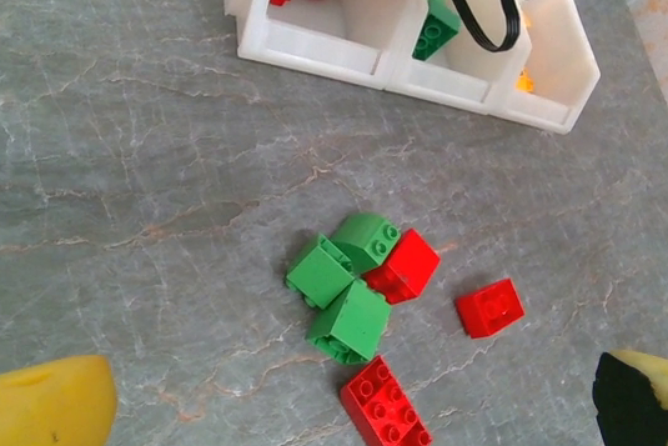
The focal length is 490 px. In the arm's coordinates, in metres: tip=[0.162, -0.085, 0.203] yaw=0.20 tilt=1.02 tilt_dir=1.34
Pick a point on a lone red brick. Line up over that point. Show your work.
Lone red brick: pixel (488, 309)
Going straight down, the gripper lands at: (135, 406)
Offset right in the image ≈ 0.238 m
Offset up in the image ≈ 0.070 m
Image right, in the arm's axes = (cos(yaw), sin(yaw)) = (cos(0.20), sin(0.20)) = (0.980, 0.199)
Image up, in the arm's axes = (-sin(yaw), cos(yaw)) = (-0.199, 0.980)
Move = offset right × image right + offset up × image up = 0.238 × (0.980, 0.199) + 0.070 × (-0.199, 0.980) = (0.219, 0.116) m
New position = tip + move = (0.162, -0.085) + (0.219, 0.116) = (0.381, 0.031) m
Distance to move = √(0.219² + 0.116²) = 0.248 m
Lined up to begin with (within 0.02 m)? 0.248 ≥ 0.02, so no
